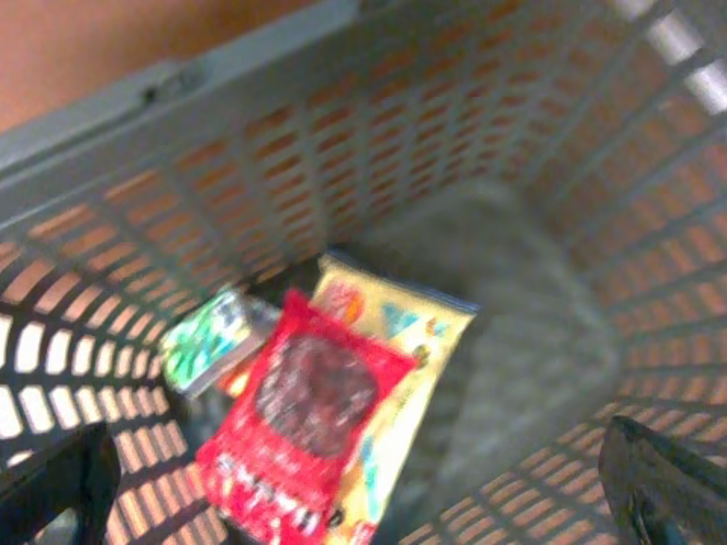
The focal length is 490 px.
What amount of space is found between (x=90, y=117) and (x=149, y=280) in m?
0.142

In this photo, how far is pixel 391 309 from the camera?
0.388 metres

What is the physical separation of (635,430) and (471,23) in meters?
0.237

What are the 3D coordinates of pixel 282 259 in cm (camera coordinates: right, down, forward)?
(-6.6, -1.0, 40.3)

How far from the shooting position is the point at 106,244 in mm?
264

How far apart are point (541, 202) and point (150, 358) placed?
35.2 cm

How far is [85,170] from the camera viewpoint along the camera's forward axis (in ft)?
0.696

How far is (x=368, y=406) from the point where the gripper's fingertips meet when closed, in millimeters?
266

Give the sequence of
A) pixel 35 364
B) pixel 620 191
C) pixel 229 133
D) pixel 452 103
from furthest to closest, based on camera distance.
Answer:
pixel 620 191 > pixel 452 103 > pixel 35 364 > pixel 229 133

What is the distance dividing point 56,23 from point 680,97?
392 mm

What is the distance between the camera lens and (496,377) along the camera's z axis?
1.379ft

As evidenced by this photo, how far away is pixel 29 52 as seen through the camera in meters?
0.328

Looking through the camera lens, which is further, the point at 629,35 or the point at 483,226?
the point at 483,226

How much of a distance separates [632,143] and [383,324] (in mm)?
213

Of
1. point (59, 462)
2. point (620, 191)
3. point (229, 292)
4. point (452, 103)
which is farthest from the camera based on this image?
point (229, 292)

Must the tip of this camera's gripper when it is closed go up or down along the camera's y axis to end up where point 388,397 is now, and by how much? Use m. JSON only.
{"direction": "down", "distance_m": 0.058}

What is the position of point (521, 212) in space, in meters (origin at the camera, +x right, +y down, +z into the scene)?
(0.147, -0.055, 0.456)

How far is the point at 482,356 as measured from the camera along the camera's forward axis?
42.5cm

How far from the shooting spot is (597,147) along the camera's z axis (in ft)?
1.134

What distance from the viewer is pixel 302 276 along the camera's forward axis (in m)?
0.431

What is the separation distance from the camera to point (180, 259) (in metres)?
0.317

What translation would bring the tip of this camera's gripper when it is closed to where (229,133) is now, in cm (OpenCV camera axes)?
(-6.5, -10.2, 14.5)

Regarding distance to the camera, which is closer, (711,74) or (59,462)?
(59,462)

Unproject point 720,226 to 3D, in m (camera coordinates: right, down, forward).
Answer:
(0.212, -0.027, 0.289)

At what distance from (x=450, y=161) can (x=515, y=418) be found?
8.71 inches

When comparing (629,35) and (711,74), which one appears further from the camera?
(629,35)

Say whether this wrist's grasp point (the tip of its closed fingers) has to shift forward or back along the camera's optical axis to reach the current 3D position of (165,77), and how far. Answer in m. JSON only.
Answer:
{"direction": "forward", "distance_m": 0.110}
